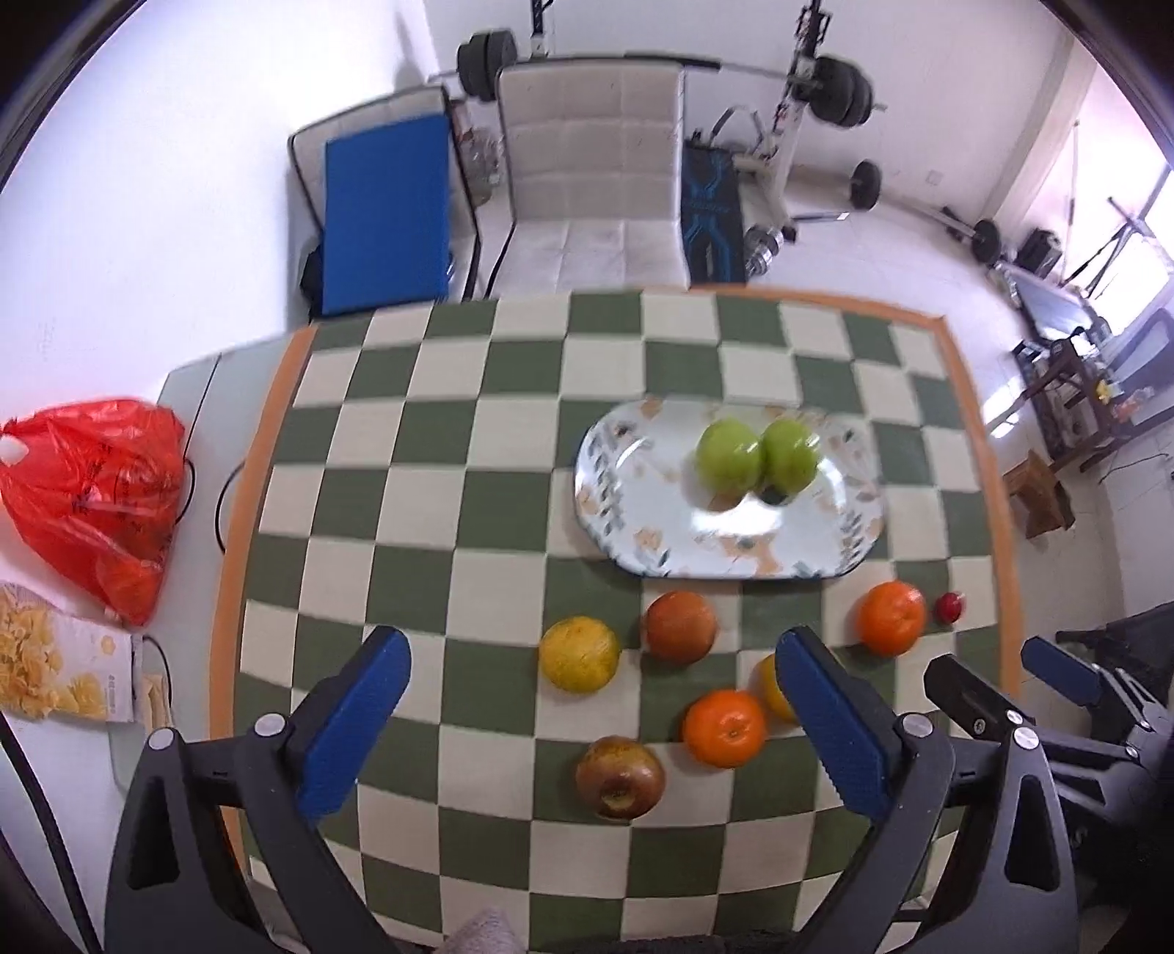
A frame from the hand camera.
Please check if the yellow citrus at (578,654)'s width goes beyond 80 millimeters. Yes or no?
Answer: No
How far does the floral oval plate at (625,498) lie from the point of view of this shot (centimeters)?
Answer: 37.0 centimeters
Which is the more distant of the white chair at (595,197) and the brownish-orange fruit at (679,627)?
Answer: The white chair
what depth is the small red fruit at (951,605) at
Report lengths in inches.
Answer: 12.2 inches
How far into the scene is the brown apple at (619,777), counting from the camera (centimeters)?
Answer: 25.5 centimeters
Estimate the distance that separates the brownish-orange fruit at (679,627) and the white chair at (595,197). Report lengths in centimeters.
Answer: 98.6 centimeters
